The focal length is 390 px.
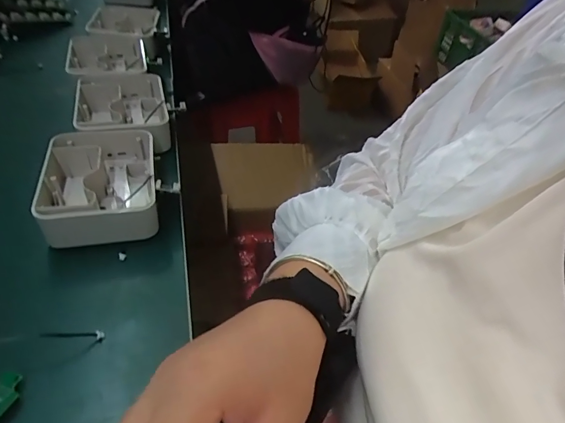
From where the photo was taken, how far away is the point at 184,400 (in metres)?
0.17

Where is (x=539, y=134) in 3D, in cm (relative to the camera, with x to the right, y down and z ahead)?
(12.2, -3.7, 18.4)

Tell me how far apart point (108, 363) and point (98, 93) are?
34.5cm

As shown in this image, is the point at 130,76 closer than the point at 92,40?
Yes

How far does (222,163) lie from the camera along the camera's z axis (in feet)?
3.37

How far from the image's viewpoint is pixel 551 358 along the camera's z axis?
161mm

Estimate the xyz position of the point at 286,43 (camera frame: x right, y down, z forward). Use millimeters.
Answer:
(11, -431, 994)

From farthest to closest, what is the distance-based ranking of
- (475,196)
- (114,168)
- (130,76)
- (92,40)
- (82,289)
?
(92,40) → (130,76) → (114,168) → (82,289) → (475,196)

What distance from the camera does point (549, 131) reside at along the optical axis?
0.18 metres

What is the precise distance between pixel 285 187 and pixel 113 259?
32.59 inches

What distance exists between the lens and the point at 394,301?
0.23m

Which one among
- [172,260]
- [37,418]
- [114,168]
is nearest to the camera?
[37,418]

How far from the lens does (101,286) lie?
13.11 inches

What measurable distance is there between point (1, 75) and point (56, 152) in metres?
0.27

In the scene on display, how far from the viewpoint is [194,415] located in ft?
0.55

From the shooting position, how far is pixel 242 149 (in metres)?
1.01

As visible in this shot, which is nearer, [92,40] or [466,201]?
[466,201]

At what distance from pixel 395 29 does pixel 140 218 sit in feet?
8.02

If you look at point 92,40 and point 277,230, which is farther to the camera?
point 92,40

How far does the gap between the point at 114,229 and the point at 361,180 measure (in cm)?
22.3

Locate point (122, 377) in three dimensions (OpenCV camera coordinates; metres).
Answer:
(-0.114, 0.119, 0.277)

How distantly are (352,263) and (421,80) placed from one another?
170.5cm

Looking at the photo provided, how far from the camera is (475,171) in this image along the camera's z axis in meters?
0.21
